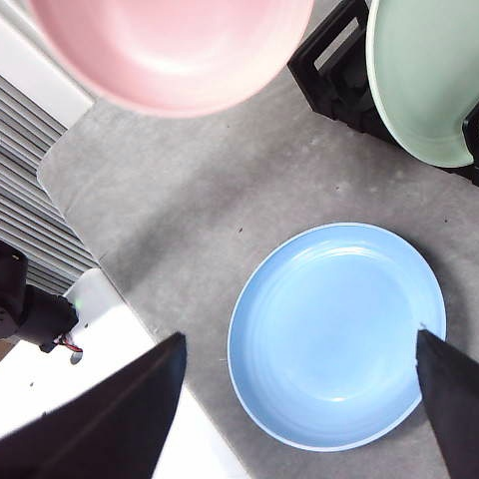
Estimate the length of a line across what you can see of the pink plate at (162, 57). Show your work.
Real size ≈ 13.9 cm
Opposite edges: (60, 58), (287, 58)
Size in pixels = 287 - 60 = 227 px
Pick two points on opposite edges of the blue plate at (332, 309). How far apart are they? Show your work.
Real size ≈ 19.4 cm
Opposite edges: (292, 446), (376, 226)
Size in pixels = √((376 - 292)² + (446 - 226)²) = 235 px
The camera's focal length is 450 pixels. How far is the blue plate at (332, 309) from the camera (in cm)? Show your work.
Depth = focal length · real size / size in pixels = 450 · 19.4 / 235 = 37.1 cm
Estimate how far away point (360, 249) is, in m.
0.415
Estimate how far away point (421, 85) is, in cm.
37.9
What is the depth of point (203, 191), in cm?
57.8
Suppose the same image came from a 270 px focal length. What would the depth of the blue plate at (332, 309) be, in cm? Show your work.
Depth = focal length · real size / size in pixels = 270 · 19.4 / 235 = 22.3 cm
